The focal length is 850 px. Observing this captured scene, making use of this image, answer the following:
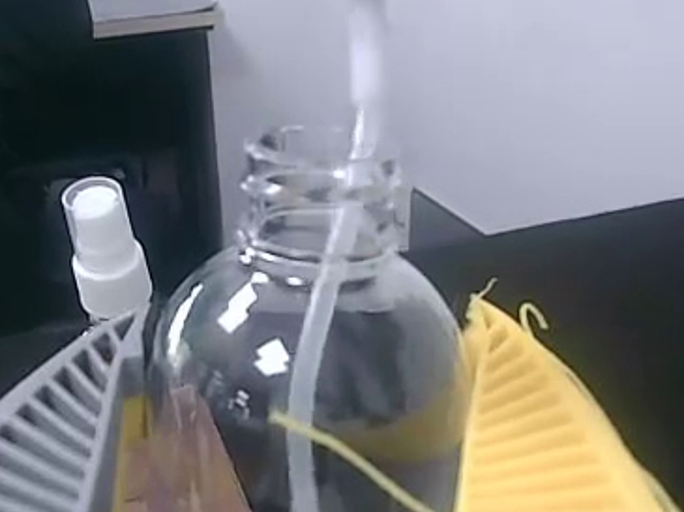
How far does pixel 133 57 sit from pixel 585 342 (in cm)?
100.2

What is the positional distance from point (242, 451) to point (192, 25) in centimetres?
129.7

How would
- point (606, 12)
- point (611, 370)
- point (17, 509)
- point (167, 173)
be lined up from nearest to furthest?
point (17, 509) < point (611, 370) < point (606, 12) < point (167, 173)

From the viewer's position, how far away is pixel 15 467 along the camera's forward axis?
91 millimetres

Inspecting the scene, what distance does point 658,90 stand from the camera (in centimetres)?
85.1

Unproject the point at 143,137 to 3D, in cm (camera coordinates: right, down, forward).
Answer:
(-32.5, -19.3, 136.8)

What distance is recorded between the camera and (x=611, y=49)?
88.9 centimetres

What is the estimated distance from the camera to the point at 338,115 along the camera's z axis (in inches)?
56.55

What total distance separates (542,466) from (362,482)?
24 millimetres

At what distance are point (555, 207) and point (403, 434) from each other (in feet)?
3.190

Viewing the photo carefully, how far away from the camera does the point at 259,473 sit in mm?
109

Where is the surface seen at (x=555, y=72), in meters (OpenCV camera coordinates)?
(0.241, -0.208, 0.972)

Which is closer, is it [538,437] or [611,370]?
[538,437]

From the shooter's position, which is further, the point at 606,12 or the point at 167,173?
the point at 167,173

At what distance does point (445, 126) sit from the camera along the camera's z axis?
1201 millimetres

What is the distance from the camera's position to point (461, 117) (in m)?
1.161

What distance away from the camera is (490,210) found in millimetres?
1165

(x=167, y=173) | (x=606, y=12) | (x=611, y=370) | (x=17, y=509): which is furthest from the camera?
(x=167, y=173)

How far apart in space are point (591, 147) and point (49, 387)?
36.24 inches

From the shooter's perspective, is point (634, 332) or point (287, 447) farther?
point (634, 332)

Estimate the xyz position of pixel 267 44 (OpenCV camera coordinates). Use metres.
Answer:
(-0.125, -0.355, 1.404)

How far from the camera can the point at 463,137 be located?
1.171 metres
